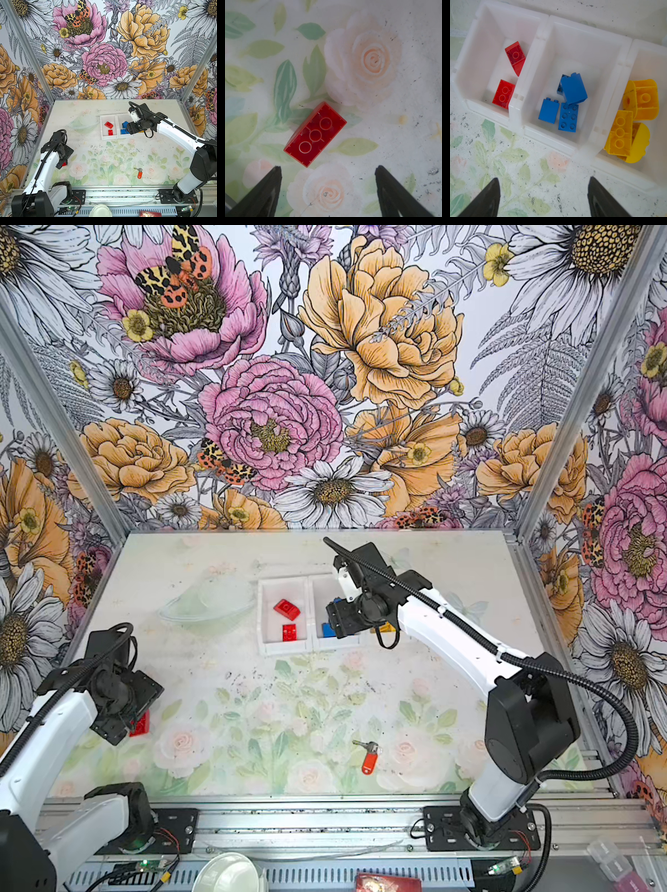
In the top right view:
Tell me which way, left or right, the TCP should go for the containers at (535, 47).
From what I can see, left.
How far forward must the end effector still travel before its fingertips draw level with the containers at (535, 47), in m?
About 0.139 metres along the axis.
